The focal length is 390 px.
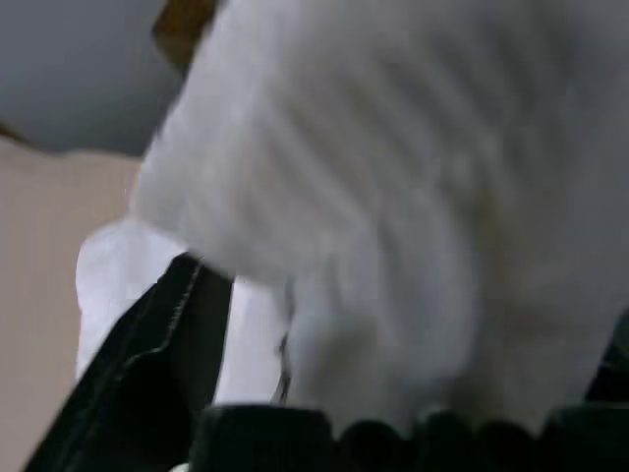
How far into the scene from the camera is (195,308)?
0.222ft

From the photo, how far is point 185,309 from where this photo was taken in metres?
0.07

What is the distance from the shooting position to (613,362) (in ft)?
0.20

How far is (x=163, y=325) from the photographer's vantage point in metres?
0.06
